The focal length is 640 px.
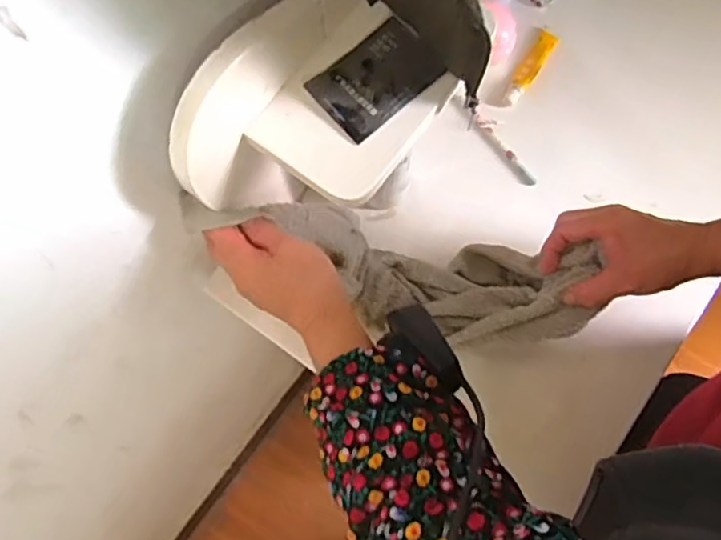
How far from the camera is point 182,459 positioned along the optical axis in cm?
102.5

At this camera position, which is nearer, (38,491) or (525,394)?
(38,491)

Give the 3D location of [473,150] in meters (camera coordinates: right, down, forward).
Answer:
(0.113, -0.118, 0.630)

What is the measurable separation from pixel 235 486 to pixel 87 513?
45.9cm

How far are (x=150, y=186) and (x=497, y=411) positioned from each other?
558 millimetres

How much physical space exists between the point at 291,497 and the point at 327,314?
0.87 meters

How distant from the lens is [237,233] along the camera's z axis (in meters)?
0.50

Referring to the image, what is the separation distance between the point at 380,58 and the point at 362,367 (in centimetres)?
22.3

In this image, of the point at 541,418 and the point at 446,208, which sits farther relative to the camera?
the point at 541,418

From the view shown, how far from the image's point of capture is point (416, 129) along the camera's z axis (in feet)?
1.50

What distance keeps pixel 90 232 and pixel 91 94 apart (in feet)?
0.36

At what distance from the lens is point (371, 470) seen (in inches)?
14.38

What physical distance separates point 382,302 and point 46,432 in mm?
319

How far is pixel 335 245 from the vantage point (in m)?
0.54

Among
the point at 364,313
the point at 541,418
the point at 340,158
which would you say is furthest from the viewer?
the point at 541,418

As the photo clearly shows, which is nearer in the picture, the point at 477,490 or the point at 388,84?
the point at 477,490

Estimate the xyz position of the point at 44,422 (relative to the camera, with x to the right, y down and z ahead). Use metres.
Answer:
(-0.272, 0.132, 0.560)

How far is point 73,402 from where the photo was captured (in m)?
0.59

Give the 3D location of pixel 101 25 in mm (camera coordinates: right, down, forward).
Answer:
(-144, -137, 367)

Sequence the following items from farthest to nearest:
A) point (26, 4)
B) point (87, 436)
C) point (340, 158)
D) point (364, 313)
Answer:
point (87, 436), point (364, 313), point (340, 158), point (26, 4)

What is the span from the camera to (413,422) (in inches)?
14.96

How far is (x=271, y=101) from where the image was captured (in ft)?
1.48

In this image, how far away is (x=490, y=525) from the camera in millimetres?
315
